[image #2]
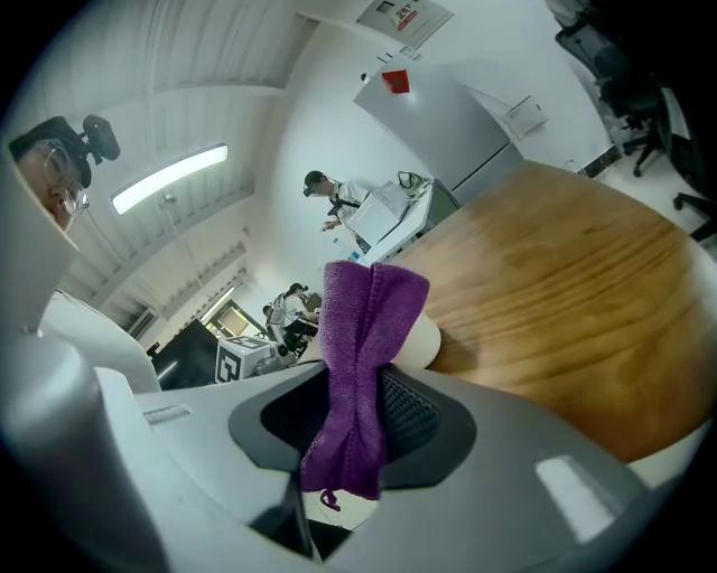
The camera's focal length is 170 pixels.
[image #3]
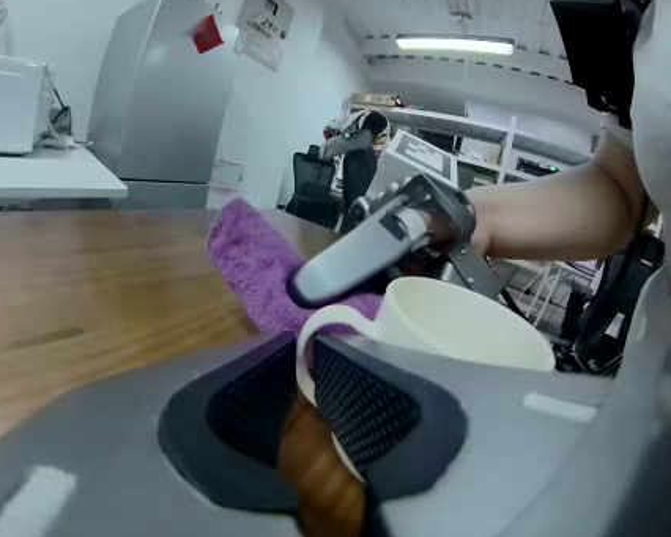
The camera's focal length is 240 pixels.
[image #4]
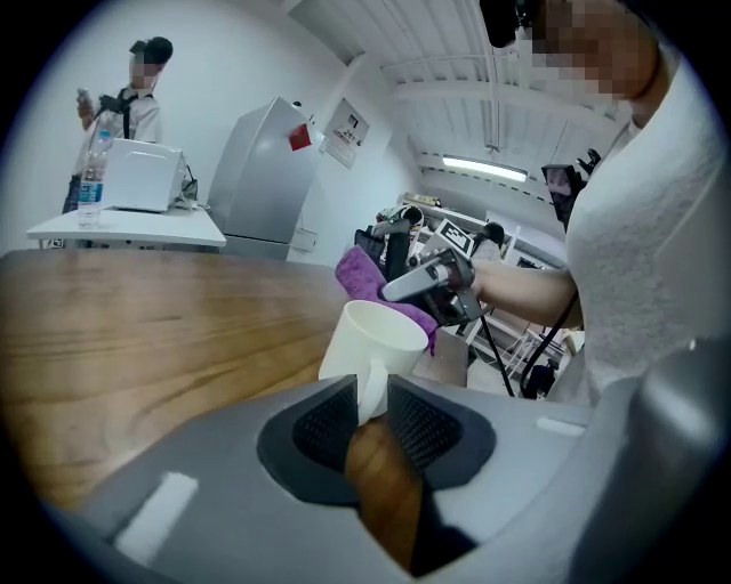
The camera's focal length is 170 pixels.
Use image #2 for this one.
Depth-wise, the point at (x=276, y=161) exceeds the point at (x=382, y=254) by 124.4 cm.
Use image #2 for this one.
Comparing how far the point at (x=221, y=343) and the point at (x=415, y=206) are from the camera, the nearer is the point at (x=221, y=343).
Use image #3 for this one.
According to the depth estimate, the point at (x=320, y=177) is 238.2 cm from the camera.
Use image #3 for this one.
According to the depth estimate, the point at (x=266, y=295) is 13.3 cm from the camera.
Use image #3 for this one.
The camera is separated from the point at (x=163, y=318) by 16.4 cm.
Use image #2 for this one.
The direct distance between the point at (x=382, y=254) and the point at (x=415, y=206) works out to 54.1 cm.
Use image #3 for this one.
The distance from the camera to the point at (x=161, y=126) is 72.8 cm.
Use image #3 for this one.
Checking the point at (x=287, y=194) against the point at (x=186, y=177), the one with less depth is the point at (x=186, y=177).
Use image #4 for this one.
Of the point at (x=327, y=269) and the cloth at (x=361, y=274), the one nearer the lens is the cloth at (x=361, y=274).
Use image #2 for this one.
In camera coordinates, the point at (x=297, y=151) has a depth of 185.0 cm.
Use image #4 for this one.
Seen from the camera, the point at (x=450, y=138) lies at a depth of 209.8 cm.
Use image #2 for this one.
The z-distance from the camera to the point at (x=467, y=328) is 19.9 cm.
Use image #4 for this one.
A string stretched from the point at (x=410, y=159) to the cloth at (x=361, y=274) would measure 364.5 cm.
